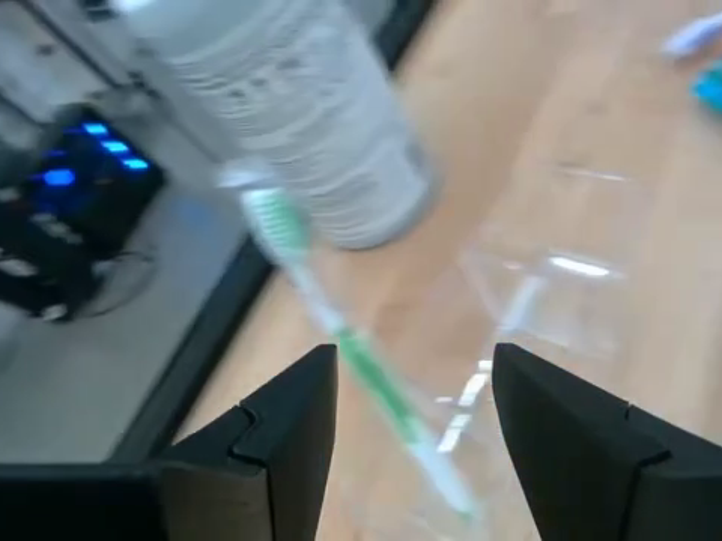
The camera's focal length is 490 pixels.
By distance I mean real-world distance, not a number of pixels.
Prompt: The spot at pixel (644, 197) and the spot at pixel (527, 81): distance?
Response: 0.149 meters

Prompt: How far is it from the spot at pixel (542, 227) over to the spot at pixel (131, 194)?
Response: 2.352 meters

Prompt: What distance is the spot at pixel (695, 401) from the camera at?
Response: 0.222 meters

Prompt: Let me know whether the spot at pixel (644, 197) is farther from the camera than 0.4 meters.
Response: no

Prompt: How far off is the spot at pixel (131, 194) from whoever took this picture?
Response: 2.307 meters

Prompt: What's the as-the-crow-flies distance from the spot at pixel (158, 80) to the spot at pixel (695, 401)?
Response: 3.577 meters

